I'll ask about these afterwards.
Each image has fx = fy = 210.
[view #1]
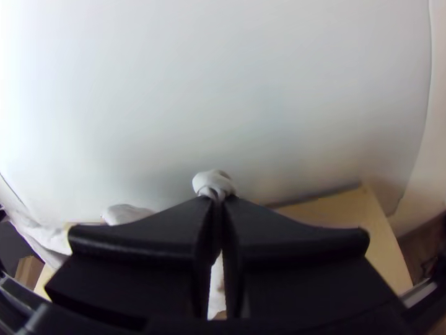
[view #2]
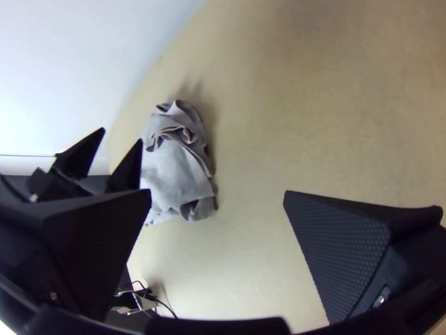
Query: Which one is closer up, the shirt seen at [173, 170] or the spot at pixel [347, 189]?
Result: the spot at pixel [347, 189]
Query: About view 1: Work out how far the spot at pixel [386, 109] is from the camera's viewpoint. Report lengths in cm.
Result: Its depth is about 42.7 cm.
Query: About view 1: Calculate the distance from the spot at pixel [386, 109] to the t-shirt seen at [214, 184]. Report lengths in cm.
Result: Best guess: 56.6 cm.
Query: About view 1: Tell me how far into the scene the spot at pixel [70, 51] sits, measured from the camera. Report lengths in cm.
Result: Looks like 34.4 cm.
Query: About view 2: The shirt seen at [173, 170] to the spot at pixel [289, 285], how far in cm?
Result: Roughly 26.4 cm.
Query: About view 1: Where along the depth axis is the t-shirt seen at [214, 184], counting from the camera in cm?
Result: Maybe 10.4 cm.
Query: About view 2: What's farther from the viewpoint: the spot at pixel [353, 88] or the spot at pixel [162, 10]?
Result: It would be the spot at pixel [162, 10].
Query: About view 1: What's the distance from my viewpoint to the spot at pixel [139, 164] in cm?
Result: Depth: 54.8 cm.
